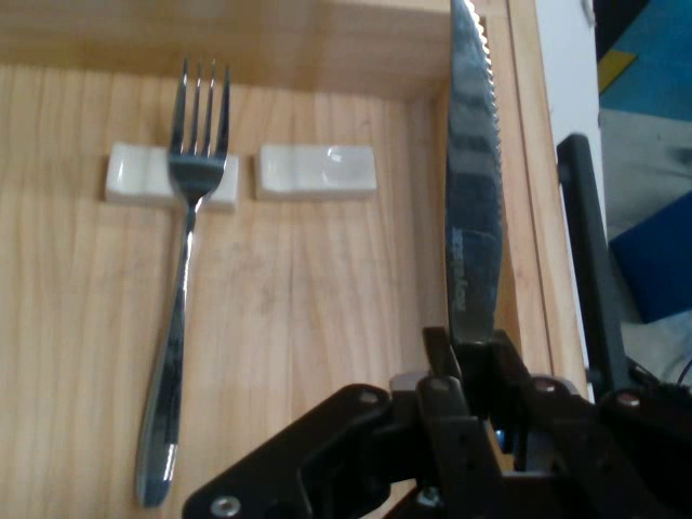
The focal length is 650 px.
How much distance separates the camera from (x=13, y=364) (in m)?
0.351

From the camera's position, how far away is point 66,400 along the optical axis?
13.81 inches

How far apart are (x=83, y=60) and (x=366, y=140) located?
0.181 m

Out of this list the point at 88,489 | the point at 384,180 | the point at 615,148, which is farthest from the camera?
the point at 615,148

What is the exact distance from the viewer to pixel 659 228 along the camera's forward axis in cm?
108.7

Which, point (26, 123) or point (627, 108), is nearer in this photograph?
point (26, 123)

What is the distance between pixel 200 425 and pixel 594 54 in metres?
0.416

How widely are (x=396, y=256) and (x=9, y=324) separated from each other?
22.6 centimetres

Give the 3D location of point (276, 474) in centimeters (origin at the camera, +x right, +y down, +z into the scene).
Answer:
(-1.2, 3.6, 11.0)

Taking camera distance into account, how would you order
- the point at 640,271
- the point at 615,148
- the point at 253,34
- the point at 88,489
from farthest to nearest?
1. the point at 615,148
2. the point at 640,271
3. the point at 253,34
4. the point at 88,489

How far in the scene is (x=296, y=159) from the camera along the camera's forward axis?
40.5 cm

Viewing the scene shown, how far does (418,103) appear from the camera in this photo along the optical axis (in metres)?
0.457

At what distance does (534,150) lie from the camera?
35.2cm

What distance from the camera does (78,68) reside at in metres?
0.408

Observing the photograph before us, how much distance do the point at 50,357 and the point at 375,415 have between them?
0.279m

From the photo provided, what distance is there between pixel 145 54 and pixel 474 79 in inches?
11.42

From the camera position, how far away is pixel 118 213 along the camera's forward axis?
1.266ft

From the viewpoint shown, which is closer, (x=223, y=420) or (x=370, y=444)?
(x=370, y=444)

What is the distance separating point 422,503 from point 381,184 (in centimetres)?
33.7

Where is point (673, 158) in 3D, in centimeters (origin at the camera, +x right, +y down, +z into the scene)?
(64.9, -20.0, 131.4)

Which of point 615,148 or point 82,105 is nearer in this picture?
point 82,105

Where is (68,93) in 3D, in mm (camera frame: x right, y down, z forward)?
(-170, -101, 404)

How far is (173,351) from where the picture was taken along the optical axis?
1.186 feet
